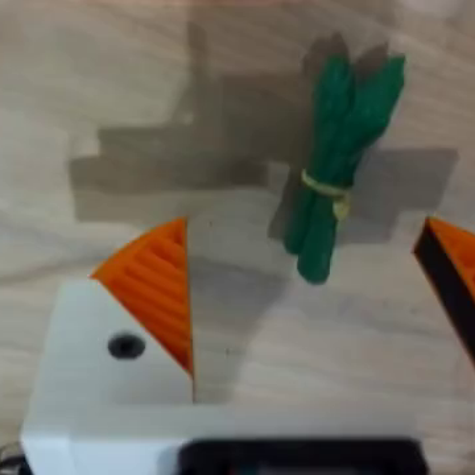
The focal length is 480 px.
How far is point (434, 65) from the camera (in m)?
0.214
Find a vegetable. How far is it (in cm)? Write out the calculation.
Location: (338, 166)
Opposite edges: (291, 254), (363, 72)
Size in the image = √((363 - 291)² + (254 - 72)²) = 196 px
True size ≈ 9.0 cm
Depth = focal length × true size / size in the image = 480 × 9.0 / 196 = 22.0 cm
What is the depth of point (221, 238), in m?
0.246
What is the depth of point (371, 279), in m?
0.268
